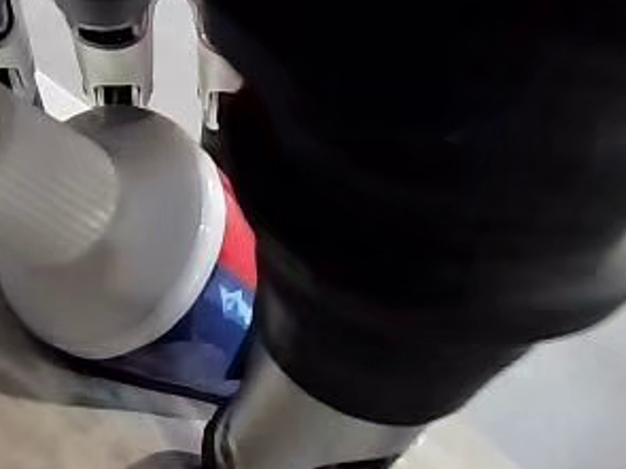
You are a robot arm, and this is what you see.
Question: How far is the surface at 457,136 to the white ribbed cap at pixel 43,168?
Answer: I'd say 81 mm.

Question: what is the distance from camera to the white ribbed cap at pixel 43,168 minus the distance to the surface at 457,136
Answer: Roughly 55 mm farther from the camera.

Question: Could you estimate how much farther the surface at 111,13 is from the camera than the surface at 499,332?
Answer: Something like 44 mm.

